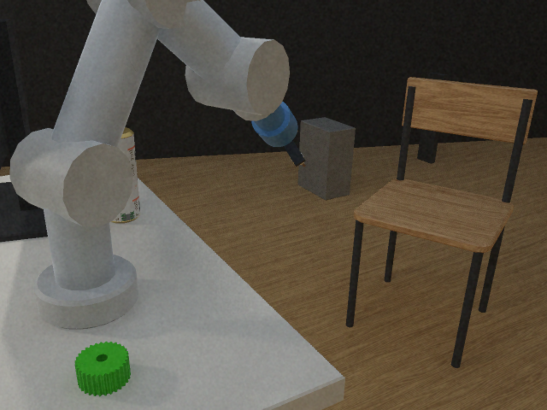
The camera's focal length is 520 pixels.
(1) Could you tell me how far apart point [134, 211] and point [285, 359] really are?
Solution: Approximately 367 mm.
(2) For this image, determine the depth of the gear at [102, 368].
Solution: Approximately 445 mm.
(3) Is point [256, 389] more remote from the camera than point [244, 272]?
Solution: No.
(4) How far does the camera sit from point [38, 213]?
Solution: Approximately 760 mm.
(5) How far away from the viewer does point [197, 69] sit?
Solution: Approximately 571 mm.
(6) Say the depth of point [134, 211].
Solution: Approximately 762 mm.
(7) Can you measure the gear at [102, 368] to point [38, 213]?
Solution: Approximately 396 mm.
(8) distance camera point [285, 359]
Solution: Approximately 500 mm.
